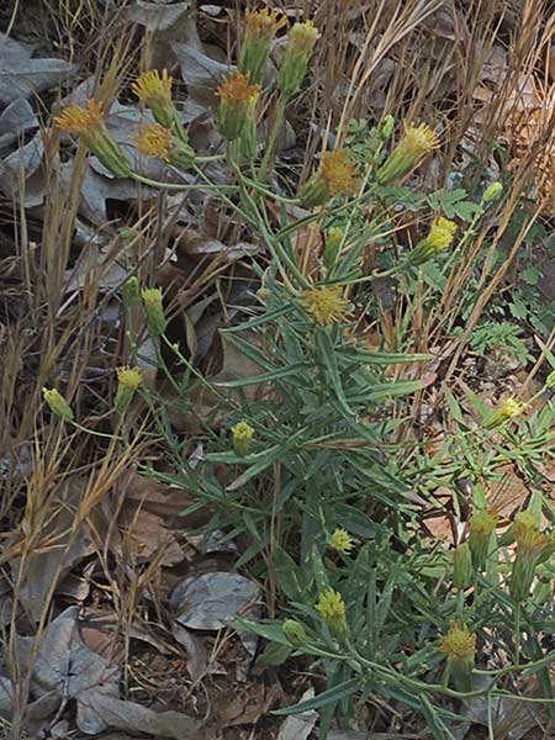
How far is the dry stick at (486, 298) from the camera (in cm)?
53.4
